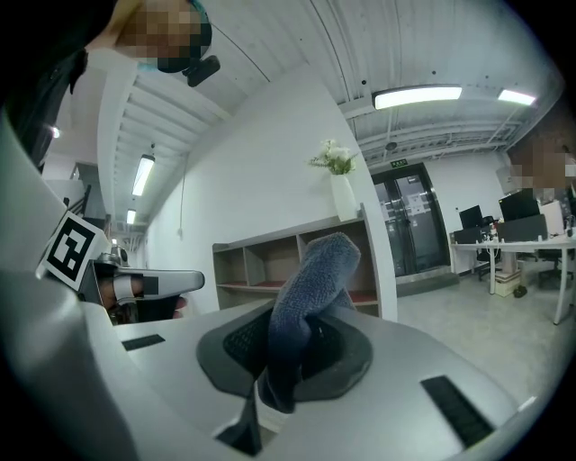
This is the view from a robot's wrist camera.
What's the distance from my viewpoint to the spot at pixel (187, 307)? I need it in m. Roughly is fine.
approx. 1.19 m

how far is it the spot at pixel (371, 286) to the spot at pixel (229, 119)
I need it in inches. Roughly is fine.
approx. 71 in

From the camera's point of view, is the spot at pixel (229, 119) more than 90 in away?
no

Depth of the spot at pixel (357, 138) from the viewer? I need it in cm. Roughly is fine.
approx. 177 cm

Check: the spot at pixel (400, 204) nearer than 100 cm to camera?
no

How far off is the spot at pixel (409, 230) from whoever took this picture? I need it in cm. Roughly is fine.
approx. 237 cm

